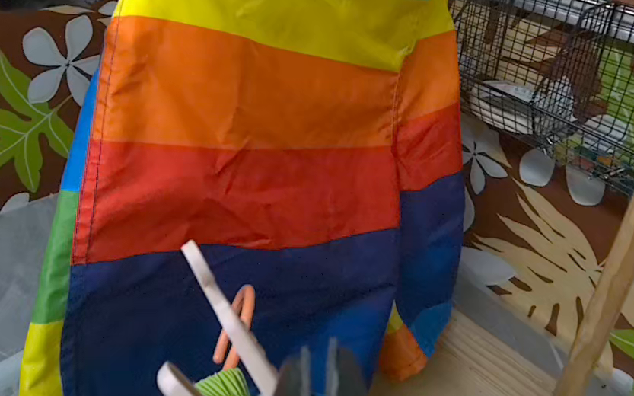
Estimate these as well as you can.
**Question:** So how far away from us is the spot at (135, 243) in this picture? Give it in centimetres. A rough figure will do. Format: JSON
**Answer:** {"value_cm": 33}

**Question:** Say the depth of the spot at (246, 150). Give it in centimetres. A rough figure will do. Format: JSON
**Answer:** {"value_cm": 37}

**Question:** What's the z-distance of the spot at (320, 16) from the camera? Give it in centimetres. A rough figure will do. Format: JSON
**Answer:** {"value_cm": 37}

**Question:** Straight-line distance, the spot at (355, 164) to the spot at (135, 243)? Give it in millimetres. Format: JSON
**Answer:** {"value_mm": 197}

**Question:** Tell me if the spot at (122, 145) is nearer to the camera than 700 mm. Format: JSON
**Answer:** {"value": true}

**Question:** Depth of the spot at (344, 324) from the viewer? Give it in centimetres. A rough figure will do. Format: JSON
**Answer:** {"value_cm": 47}

